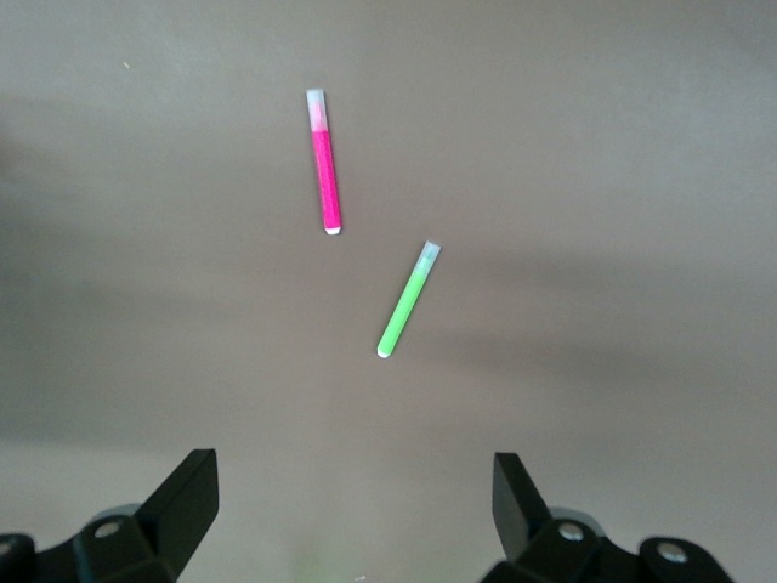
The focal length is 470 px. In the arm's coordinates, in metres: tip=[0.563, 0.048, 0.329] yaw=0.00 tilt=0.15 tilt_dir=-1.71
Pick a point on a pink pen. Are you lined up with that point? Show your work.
Pink pen: at (317, 108)
Spot straight below the gripper: (384, 266)
Error right in the picture ≈ -0.057 m
Error up in the picture ≈ 0.151 m
Picture right, in the arm's axes = (cos(yaw), sin(yaw)) = (cos(0.00), sin(0.00)) = (1.000, 0.000)
Picture up, in the arm's axes = (-sin(yaw), cos(yaw)) = (0.000, 1.000)
Move = error right × picture right + error up × picture up = -0.057 × (1.000, 0.000) + 0.151 × (0.000, 1.000) = (-0.057, 0.151) m
New position = tip + move = (0.563, 0.048) + (-0.057, 0.151) = (0.506, 0.199) m
Distance to move = √((-0.057)² + 0.151²) = 0.161 m
Lined up (within 0.02 m)? 0.161 ≥ 0.02, so no
